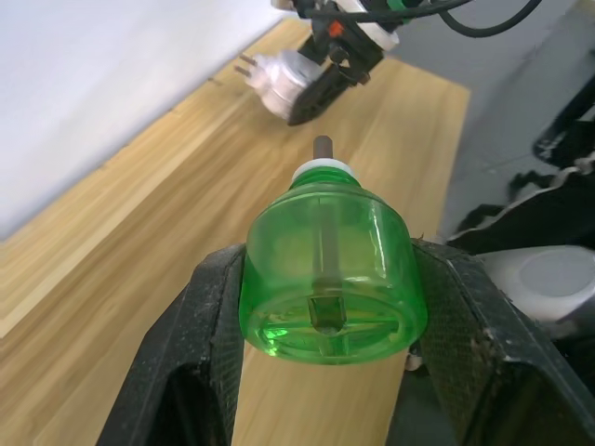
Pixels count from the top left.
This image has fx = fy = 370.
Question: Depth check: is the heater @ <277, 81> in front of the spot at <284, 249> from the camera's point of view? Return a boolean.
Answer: false

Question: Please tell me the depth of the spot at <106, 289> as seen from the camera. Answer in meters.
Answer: Roughly 0.255 meters from the viewpoint.

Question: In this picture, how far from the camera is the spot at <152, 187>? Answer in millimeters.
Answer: That's 313 millimeters.

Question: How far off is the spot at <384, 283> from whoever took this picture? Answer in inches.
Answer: Maybe 3.0 inches.

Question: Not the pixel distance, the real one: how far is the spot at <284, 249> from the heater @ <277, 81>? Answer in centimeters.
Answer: The distance is about 26.8 centimeters.

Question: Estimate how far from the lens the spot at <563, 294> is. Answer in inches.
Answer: The spot at <563, 294> sits about 12.3 inches away.

